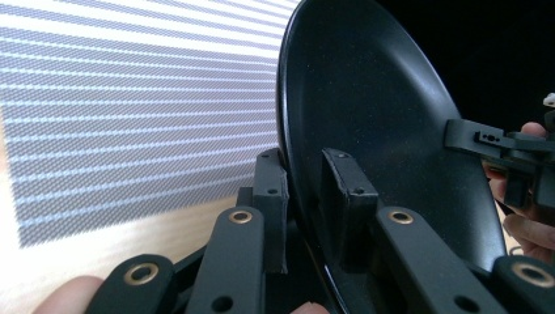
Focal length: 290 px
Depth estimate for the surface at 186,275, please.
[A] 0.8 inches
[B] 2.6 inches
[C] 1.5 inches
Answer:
B
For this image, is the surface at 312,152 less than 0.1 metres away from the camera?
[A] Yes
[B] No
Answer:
B
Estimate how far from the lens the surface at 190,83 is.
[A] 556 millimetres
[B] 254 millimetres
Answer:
B
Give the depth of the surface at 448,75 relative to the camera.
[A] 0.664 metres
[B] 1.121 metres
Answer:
B
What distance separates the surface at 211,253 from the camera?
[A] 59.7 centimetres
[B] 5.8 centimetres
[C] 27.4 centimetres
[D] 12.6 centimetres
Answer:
B
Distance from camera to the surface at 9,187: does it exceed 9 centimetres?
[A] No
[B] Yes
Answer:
B
